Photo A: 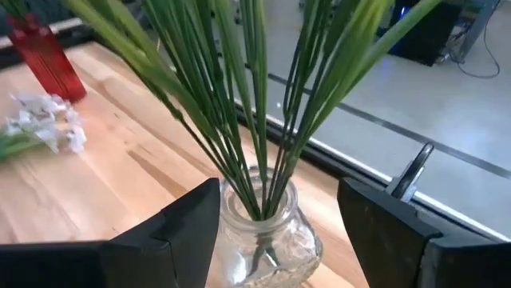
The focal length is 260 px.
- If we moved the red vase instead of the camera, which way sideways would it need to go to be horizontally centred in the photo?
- Right.
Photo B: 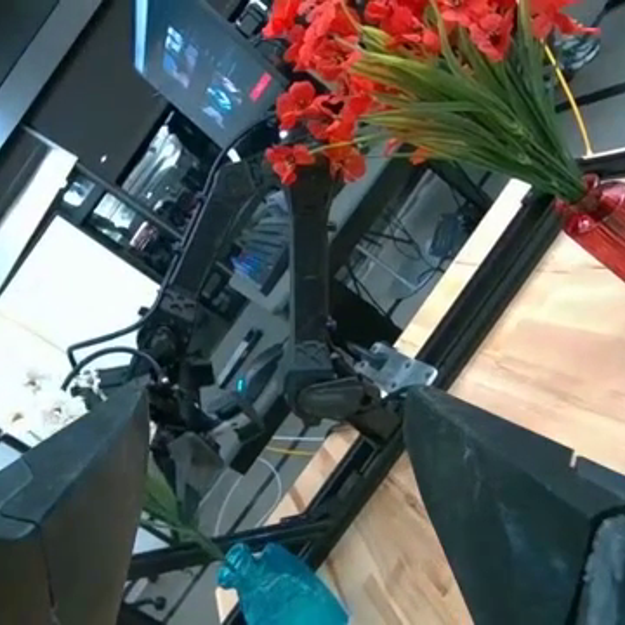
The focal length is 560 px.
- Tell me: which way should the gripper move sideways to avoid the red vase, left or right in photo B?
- Left.
